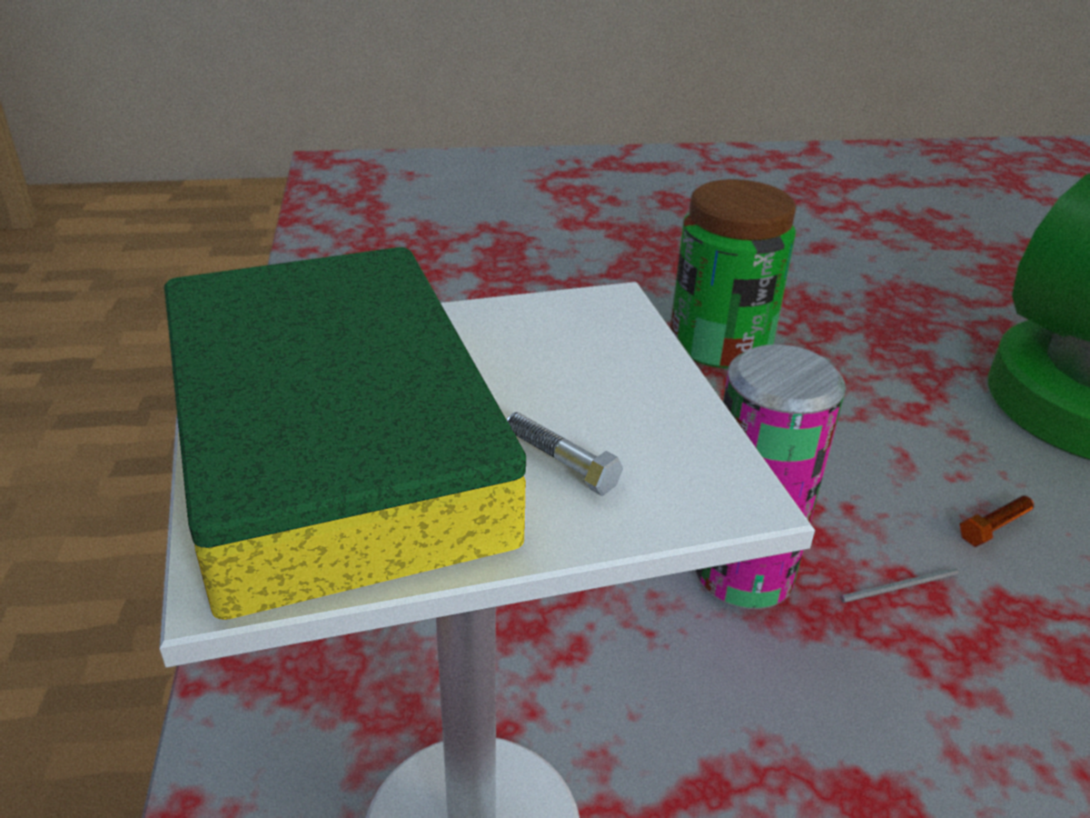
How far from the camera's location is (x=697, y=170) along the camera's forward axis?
97.5 cm

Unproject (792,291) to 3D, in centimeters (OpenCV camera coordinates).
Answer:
(20.3, -9.6, 77.0)

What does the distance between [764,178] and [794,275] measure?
211mm

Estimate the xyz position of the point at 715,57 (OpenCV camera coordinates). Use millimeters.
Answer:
(520, -1073, 2868)

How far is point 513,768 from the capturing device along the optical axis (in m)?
0.402

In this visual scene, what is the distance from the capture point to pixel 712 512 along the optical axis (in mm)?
229

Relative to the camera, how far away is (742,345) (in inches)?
25.82

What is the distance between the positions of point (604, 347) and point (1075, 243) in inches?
16.87

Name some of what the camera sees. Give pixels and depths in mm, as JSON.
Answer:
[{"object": "bolt", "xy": [569, 454], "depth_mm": 235}]

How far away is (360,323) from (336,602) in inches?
2.97

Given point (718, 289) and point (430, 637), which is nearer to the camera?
point (430, 637)

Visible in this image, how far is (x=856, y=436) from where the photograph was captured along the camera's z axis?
613 mm

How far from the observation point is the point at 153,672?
1391mm

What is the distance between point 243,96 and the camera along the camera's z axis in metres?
2.737

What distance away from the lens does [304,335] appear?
237 mm

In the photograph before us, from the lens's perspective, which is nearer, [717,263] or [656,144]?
[717,263]

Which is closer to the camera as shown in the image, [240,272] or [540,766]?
[240,272]

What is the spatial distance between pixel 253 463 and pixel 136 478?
1.698 m
